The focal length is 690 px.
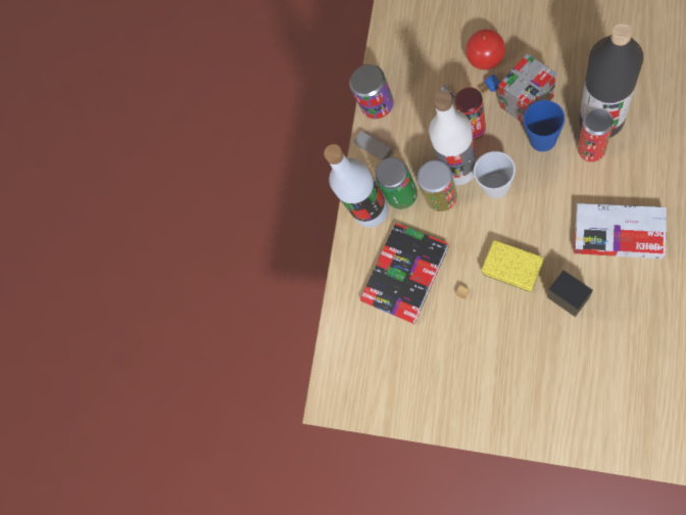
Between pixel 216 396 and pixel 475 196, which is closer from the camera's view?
pixel 475 196

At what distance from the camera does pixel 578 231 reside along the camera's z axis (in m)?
1.289

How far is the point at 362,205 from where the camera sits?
1314 millimetres

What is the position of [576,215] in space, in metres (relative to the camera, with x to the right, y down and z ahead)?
(0.451, -0.082, 1.321)

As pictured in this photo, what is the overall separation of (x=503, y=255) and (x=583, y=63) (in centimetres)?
45.1

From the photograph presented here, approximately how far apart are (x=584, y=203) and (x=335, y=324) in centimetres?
54.1

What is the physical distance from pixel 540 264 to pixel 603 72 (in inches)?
14.23

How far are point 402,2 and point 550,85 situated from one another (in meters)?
0.420

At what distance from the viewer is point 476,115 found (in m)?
1.327

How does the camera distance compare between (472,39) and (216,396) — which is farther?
(216,396)

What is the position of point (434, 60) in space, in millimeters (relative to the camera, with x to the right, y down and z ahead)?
(199, -428, 1498)

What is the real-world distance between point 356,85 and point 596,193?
1.720 feet

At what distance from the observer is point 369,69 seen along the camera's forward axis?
1.407 m

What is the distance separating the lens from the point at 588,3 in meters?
1.442

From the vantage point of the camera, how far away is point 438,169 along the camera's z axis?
4.267 ft

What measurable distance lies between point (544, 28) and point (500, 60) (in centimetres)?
13.3

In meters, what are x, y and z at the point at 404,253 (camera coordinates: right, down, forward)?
(0.124, -0.007, 1.381)

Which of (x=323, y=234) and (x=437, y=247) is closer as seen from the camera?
(x=437, y=247)

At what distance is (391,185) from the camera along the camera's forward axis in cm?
130.8

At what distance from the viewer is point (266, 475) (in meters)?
2.258

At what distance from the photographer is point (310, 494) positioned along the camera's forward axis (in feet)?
7.241
